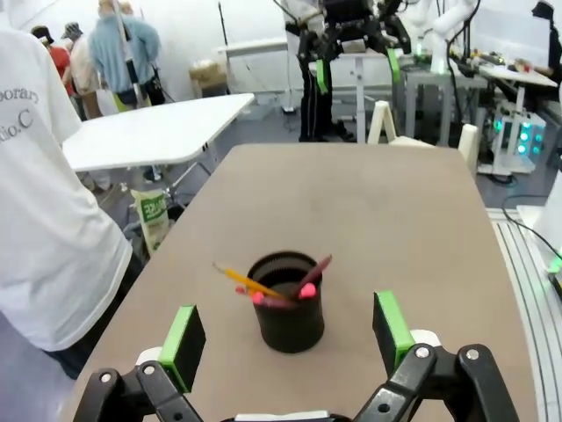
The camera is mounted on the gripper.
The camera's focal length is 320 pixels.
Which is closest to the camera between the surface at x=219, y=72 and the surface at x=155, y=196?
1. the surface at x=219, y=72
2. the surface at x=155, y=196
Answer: 2
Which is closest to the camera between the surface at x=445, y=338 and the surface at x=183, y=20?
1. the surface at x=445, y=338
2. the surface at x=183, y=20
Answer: 1
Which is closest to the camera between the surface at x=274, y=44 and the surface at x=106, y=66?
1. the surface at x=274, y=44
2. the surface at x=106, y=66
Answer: 2
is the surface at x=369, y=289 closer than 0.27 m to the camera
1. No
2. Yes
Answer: 1
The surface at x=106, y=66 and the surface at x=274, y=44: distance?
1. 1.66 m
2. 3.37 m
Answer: 1
